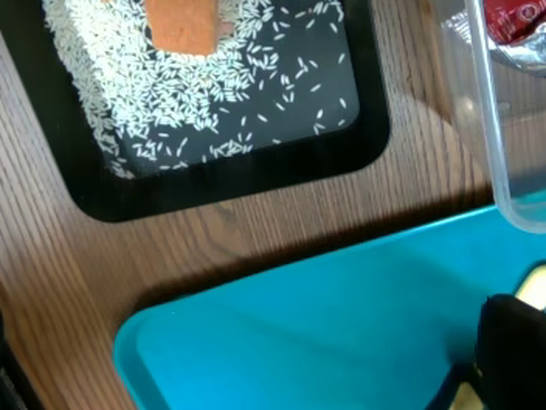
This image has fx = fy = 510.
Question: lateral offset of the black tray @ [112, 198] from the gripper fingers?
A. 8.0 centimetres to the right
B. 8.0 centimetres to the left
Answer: B. 8.0 centimetres to the left

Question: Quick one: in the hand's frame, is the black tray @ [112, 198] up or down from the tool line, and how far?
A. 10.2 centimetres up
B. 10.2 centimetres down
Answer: B. 10.2 centimetres down

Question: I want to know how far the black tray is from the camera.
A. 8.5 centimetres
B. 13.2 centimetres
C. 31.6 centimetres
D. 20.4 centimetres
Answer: C. 31.6 centimetres

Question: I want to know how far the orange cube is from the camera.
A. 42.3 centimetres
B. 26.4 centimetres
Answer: B. 26.4 centimetres

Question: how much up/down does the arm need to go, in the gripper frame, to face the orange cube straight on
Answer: 1.8 centimetres up

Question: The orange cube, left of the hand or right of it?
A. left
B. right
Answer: A. left

